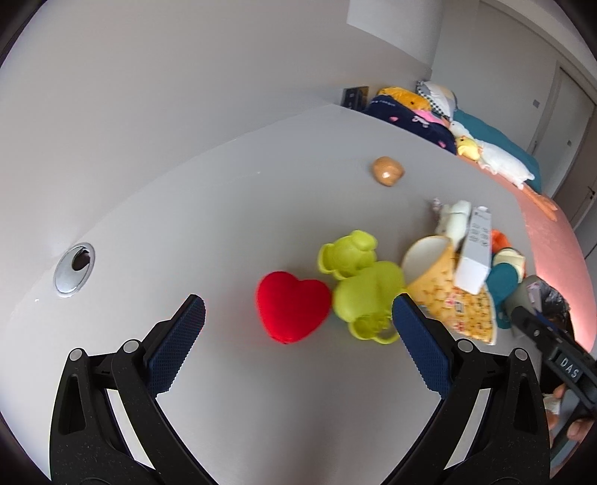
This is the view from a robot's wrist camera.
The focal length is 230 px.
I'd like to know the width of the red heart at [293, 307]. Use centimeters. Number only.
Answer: 4.6
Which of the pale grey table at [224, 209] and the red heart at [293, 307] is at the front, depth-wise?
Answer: red heart
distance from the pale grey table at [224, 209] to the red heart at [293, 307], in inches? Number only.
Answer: 5.0
